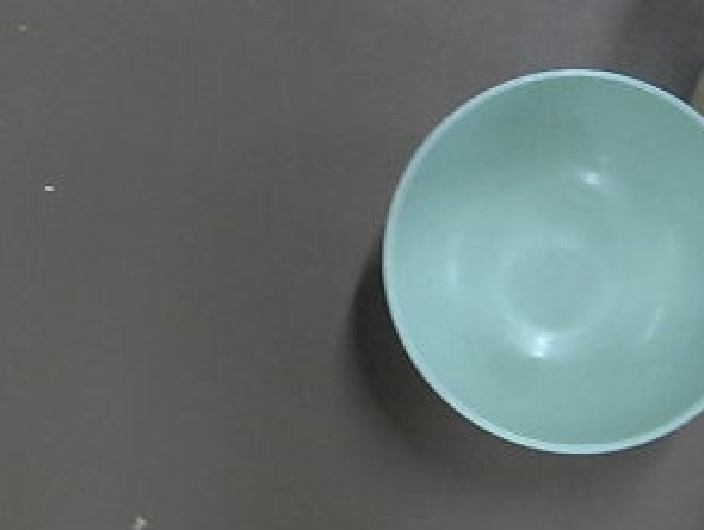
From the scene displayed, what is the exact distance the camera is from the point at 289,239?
444 millimetres

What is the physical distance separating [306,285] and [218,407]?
0.059m

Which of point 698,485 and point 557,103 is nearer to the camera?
point 557,103

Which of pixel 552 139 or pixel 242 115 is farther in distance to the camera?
pixel 242 115

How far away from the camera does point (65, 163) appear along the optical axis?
1.478 feet

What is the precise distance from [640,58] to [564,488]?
6.89 inches

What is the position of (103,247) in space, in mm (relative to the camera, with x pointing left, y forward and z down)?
(99, 447, -7)

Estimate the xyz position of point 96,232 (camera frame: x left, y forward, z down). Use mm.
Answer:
(102, 447, -13)

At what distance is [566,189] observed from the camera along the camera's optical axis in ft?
1.397

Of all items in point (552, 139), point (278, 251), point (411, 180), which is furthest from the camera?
point (278, 251)

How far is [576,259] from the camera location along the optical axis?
1.403 ft

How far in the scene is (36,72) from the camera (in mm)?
454

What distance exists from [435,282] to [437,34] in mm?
107

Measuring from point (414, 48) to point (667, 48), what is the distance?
0.338ft

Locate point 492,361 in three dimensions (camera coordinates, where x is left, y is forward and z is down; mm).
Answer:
(-53, 416, 37)

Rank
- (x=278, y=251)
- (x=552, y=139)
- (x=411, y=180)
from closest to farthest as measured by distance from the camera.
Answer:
1. (x=411, y=180)
2. (x=552, y=139)
3. (x=278, y=251)

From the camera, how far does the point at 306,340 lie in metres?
0.440

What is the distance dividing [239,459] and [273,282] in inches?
2.78

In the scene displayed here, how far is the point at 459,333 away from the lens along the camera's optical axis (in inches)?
16.28

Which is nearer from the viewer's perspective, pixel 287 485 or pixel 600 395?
pixel 600 395

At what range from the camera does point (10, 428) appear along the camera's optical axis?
442 mm

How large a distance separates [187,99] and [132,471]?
150 mm

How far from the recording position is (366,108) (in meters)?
0.447
